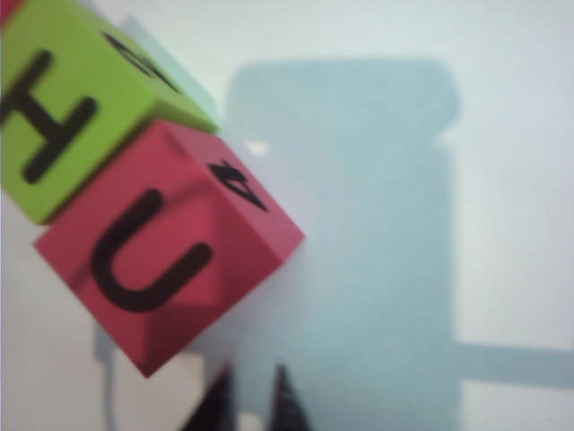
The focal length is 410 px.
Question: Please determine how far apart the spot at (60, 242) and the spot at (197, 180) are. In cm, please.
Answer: That's roughly 4 cm.

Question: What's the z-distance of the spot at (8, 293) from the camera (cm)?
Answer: Somewhere near 18 cm.

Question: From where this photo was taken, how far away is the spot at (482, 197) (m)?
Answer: Roughly 0.14 m from the viewpoint.

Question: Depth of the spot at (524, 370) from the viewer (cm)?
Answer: It's roughly 14 cm from the lens.

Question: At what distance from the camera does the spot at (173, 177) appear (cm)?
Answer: Maybe 11 cm.

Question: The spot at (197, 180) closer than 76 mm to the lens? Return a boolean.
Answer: False

